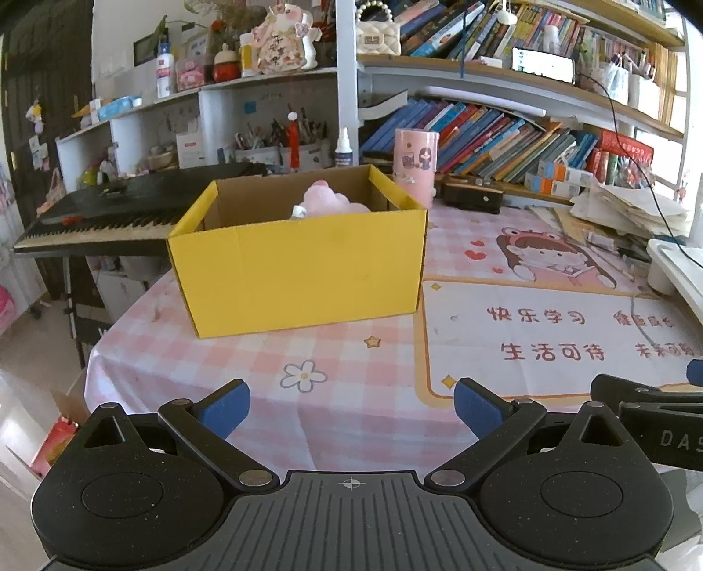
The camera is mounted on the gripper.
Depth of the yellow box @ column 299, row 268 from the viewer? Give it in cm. roughly 29.3 centimetres
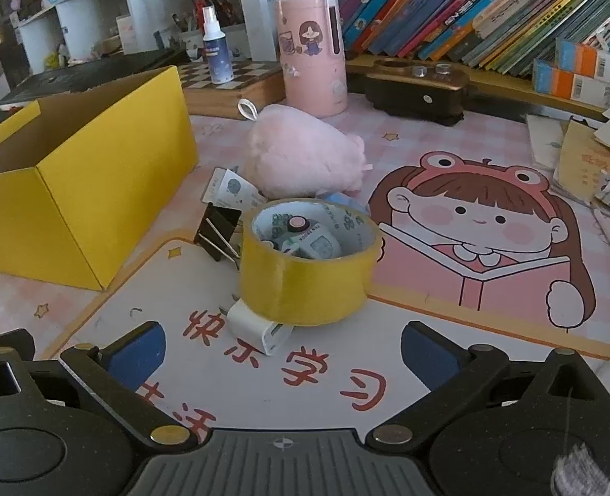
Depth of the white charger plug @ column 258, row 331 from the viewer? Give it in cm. roughly 20.9 centimetres
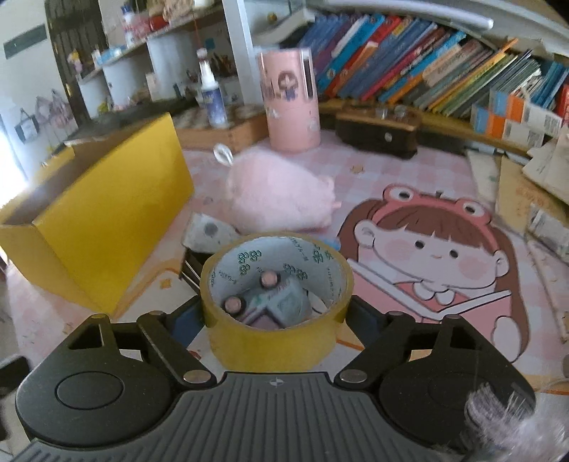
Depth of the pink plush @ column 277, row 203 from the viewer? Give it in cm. roughly 21.4 centimetres
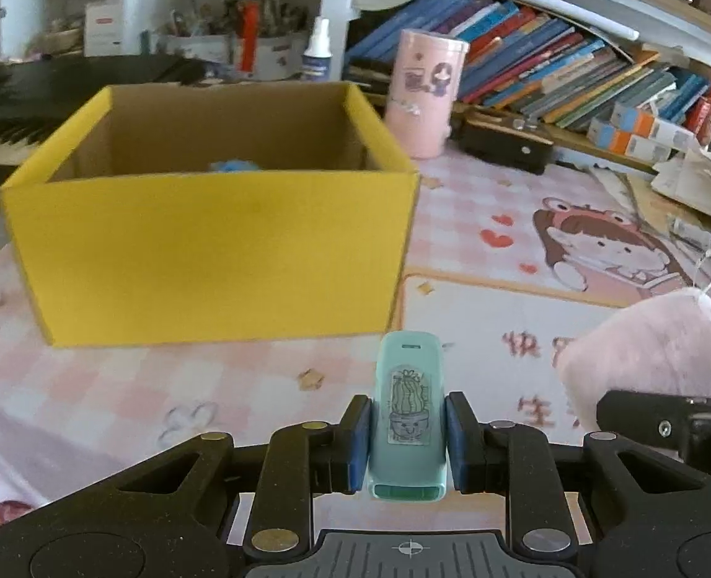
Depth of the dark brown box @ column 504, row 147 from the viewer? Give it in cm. roughly 59.1 centimetres
